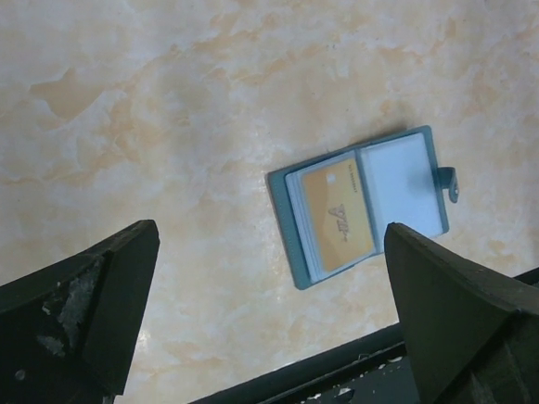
(1) From the gripper's fingertips, is the gold credit card farther than 400 millimeters away in a straight line? Answer in JSON.
Solution: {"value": false}
(2) What 3D move in camera directions (left/right, up/down, forward/back) takes the card holder at pixel <402, 179> to the position of the gold credit card at pixel <331, 183>? (in mm) No need to be exact. Positive means right and down and forward. Answer in JSON.
Solution: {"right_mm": -66, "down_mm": 4, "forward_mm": -20}
